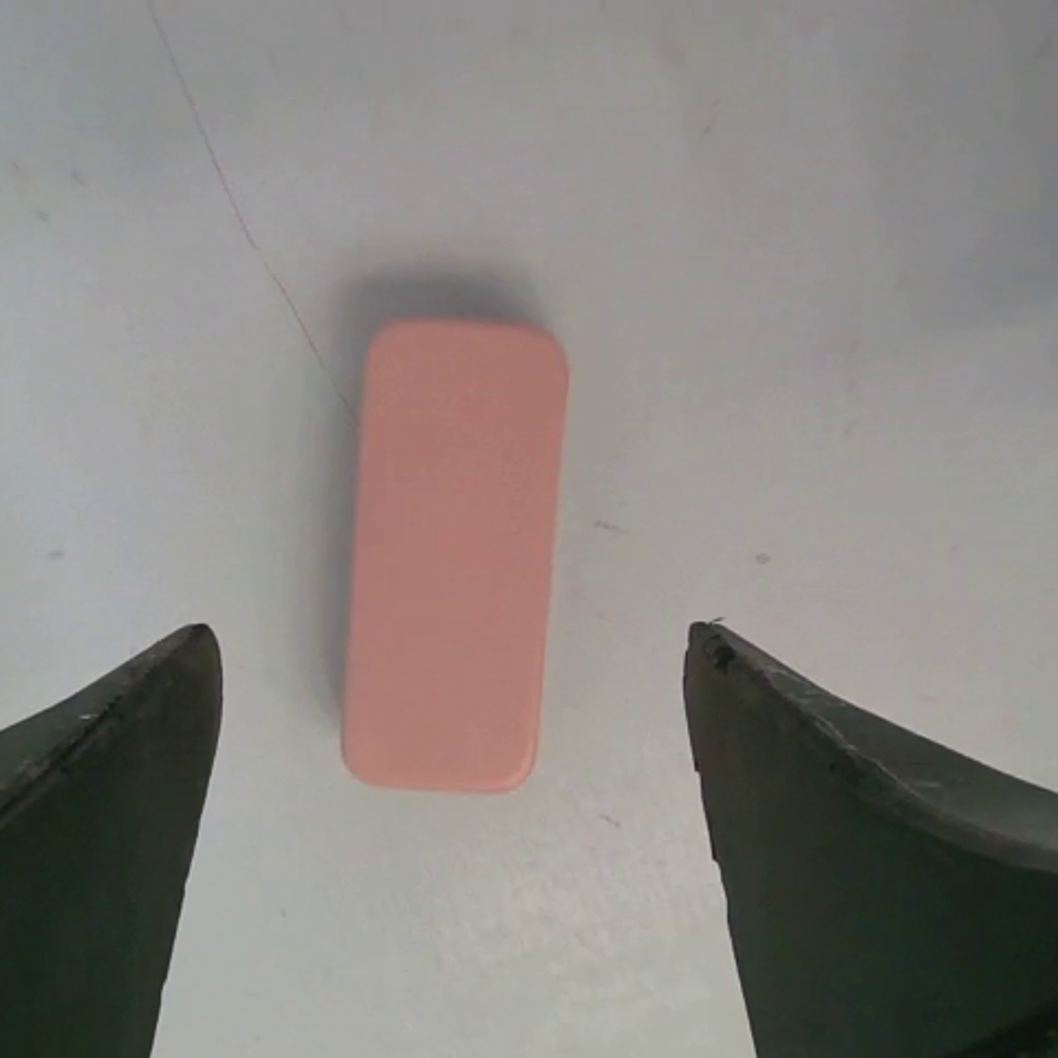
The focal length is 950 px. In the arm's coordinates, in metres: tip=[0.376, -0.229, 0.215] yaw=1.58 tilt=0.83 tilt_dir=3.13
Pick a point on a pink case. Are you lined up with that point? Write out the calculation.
Pink case: pixel (466, 380)
Where the gripper would land if it went straight down: (444, 560)
Error right in the picture ≈ 0.008 m
Error up in the picture ≈ 0.061 m
Picture right, in the arm's axes = (cos(yaw), sin(yaw)) = (cos(1.58), sin(1.58)) = (-0.009, 1.000)
Picture up, in the arm's axes = (-sin(yaw), cos(yaw)) = (-1.000, -0.009)
Move = error right × picture right + error up × picture up = 0.008 × (-0.009, 1.000) + 0.061 × (-1.000, -0.009) = (-0.061, 0.007) m
Target = tip + move = (0.376, -0.229) + (-0.061, 0.007) = (0.315, -0.222) m
Length of the move = √((-0.061)² + 0.007²) = 0.061 m
Lined up (within 0.02 m)? 0.061 ≥ 0.02, so no
